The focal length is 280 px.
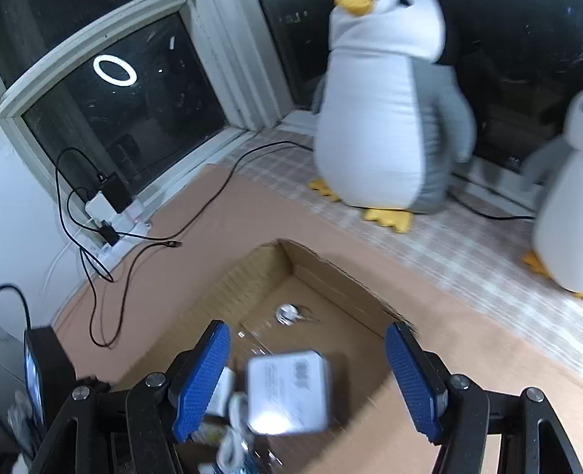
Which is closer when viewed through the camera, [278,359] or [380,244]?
[278,359]

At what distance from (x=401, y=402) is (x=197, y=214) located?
0.395 meters

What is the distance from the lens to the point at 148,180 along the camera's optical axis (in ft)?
1.739

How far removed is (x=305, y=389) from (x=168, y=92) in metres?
0.567

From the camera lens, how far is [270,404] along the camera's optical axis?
197mm

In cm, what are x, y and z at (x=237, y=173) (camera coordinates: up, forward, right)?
(11.5, 49.2, -9.9)

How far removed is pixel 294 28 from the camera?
39.9 cm

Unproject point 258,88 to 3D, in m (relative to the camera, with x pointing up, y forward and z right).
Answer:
(0.308, 0.515, -0.070)

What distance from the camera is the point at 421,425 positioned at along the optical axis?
0.062m

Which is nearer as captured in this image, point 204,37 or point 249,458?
point 249,458

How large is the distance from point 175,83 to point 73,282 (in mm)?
448

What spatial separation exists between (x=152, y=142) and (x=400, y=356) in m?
0.580

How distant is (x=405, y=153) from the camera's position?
260mm

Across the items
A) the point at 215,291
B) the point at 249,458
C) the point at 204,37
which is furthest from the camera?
the point at 204,37

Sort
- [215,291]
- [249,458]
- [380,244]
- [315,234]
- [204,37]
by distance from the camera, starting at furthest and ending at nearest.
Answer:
[204,37]
[315,234]
[380,244]
[215,291]
[249,458]

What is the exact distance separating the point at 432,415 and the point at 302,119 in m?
0.559

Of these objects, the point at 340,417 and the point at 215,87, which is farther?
the point at 215,87

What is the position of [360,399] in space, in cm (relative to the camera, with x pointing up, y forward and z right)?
(-13.6, 20.0, 5.7)

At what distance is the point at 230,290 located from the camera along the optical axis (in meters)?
0.266

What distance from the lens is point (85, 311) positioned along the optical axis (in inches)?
15.43

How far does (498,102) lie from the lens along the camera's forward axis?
0.244 metres

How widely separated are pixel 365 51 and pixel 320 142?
0.443 feet

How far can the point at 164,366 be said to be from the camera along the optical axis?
0.238m
